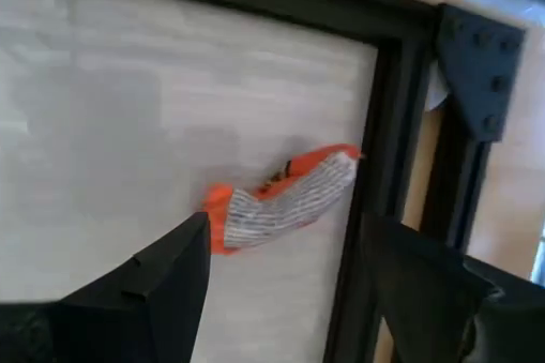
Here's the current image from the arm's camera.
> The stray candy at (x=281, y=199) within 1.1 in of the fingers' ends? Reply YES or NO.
NO
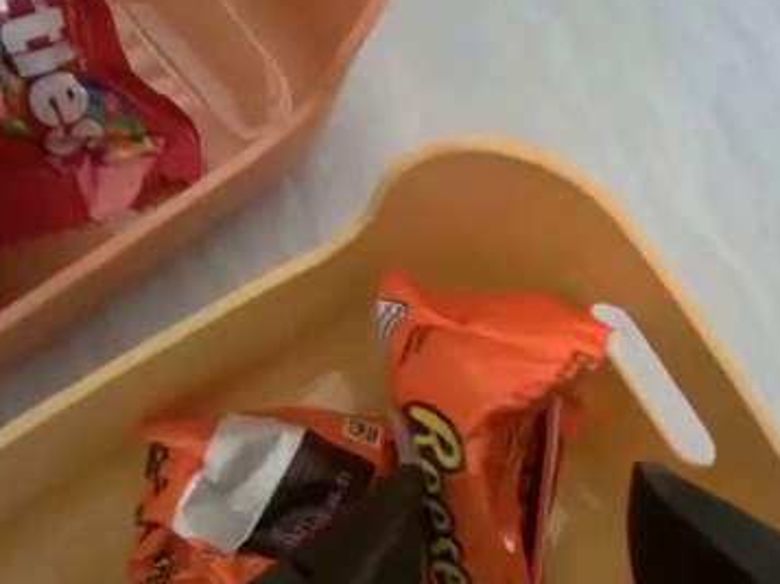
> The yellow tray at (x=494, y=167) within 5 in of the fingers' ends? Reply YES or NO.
YES
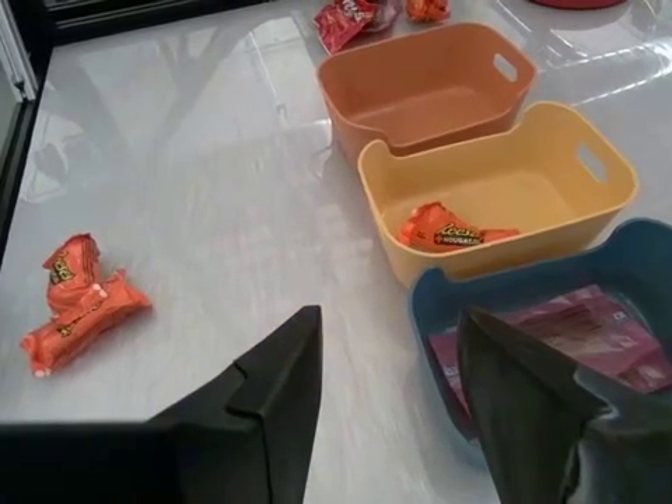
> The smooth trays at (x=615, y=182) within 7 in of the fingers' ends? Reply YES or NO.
NO
